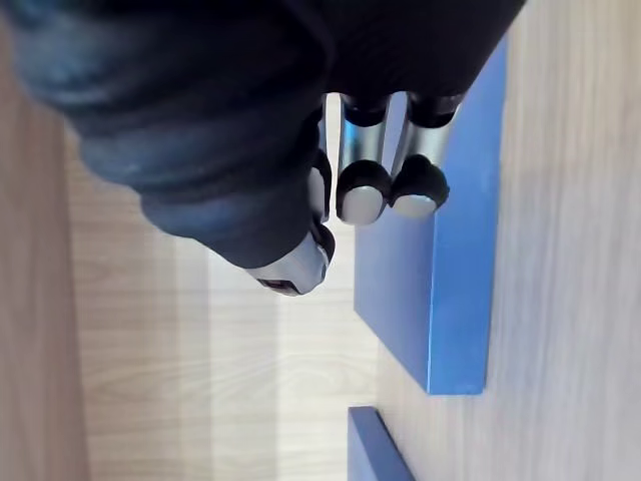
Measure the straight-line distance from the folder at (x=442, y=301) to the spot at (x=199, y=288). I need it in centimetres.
31 centimetres.

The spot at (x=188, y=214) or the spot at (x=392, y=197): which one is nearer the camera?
The spot at (x=188, y=214).

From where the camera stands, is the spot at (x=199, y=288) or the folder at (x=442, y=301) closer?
The folder at (x=442, y=301).

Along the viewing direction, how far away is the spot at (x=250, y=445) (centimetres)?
41 centimetres.

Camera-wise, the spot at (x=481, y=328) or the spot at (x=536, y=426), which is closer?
The spot at (x=536, y=426).

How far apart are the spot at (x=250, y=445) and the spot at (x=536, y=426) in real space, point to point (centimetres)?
37 centimetres.

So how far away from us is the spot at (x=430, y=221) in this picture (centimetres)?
19 centimetres.

